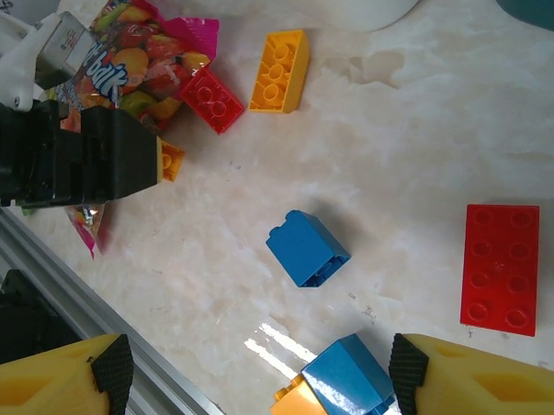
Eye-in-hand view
Question: Leave the leftmost of the two items and take the other. Which one gets taken, the flat red brick at [499, 267] or the blue brick at [308, 249]?
Answer: the flat red brick

Question: If the blue brick at [308, 249] and the flat red brick at [499, 267] got mixed up and traded places, where would the blue brick at [308, 249] sit relative to the flat red brick at [499, 267] afterward, left or right?
Answer: right

